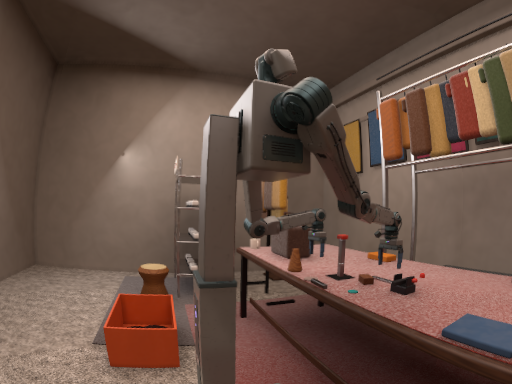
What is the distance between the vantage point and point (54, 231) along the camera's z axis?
3446mm

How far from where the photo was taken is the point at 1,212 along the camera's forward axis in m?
2.326

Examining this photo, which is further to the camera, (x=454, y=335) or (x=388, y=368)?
(x=388, y=368)

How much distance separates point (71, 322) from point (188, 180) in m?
2.284

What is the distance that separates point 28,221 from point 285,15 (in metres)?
4.907

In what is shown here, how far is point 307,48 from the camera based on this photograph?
3.611 m

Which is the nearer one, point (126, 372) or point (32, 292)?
point (126, 372)

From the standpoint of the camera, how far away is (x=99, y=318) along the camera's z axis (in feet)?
6.659

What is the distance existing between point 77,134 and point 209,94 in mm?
2445

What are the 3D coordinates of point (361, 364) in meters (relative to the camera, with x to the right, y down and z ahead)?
(0.760, 1.243, 1.510)

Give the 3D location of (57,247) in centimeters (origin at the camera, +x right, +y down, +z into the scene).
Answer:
(-330.1, 92.3, 344.7)

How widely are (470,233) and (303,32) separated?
335.6 centimetres

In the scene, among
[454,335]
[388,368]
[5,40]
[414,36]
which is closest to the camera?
[454,335]

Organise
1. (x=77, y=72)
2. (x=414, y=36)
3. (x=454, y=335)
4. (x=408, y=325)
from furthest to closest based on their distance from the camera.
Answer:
(x=77, y=72) > (x=414, y=36) > (x=408, y=325) > (x=454, y=335)

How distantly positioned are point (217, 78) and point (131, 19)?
6.684 feet

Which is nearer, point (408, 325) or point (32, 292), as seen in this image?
point (408, 325)

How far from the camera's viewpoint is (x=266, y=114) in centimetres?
72.1

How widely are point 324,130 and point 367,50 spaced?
12.480 feet

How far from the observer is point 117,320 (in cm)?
175.5

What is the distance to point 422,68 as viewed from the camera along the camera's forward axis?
9.284ft

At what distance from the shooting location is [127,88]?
13.029 ft

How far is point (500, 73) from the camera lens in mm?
1107

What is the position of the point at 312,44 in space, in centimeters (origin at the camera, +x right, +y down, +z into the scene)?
(85.3, -222.7, 348.8)
